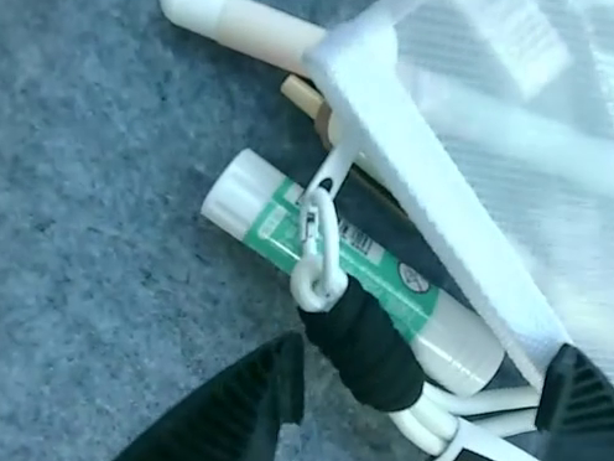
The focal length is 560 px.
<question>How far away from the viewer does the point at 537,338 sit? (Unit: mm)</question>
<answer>126 mm.</answer>
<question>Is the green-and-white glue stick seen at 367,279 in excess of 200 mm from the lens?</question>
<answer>Nope.</answer>
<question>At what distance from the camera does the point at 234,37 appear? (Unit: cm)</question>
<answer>13.7 cm.</answer>
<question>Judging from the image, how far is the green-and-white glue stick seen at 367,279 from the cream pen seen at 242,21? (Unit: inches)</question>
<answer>2.7 in.</answer>
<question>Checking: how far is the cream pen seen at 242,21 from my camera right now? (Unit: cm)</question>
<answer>13.5 cm.</answer>
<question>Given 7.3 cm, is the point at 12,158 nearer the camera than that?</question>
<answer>Nope.</answer>
